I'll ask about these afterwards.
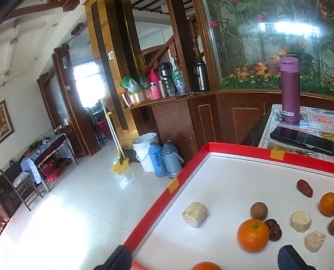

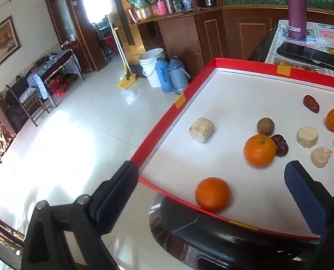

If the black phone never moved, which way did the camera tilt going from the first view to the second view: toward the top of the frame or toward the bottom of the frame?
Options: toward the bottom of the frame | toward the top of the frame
toward the bottom of the frame
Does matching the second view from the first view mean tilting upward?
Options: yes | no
no
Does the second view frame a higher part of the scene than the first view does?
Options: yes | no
no
